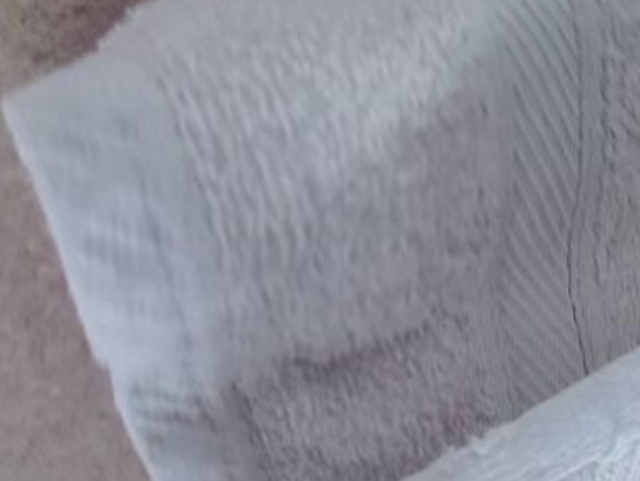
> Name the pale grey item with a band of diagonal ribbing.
A towel
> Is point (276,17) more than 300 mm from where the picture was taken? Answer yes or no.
no
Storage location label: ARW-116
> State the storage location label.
ARW-116
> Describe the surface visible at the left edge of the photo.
A plain brownish, slightly speckled surface
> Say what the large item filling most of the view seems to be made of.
It seems to be made of soft, looped terry fabric.
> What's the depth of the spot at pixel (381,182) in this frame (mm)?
143
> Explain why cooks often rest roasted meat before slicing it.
Resting helps the meat hold on to its juices when it is cut.
